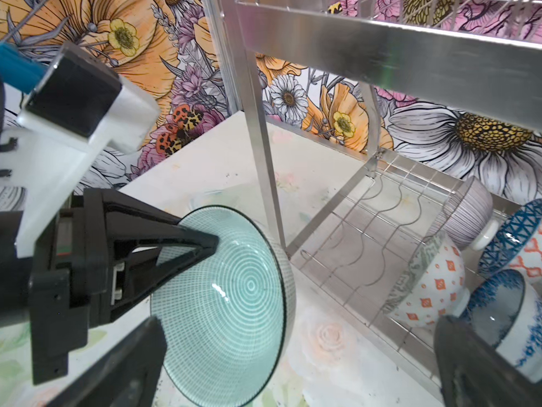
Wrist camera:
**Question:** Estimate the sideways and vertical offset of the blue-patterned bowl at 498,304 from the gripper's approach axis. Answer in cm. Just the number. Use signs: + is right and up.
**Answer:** [23.7, -18.7]

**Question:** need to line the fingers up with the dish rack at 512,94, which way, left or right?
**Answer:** right

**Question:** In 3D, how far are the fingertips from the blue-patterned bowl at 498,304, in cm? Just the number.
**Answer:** 34.3

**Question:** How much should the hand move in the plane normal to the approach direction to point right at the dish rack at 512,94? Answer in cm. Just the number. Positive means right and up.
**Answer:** [8.8, 6.4]

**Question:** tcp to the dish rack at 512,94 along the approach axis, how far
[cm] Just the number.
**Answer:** 5.1

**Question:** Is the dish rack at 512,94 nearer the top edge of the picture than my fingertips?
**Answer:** yes

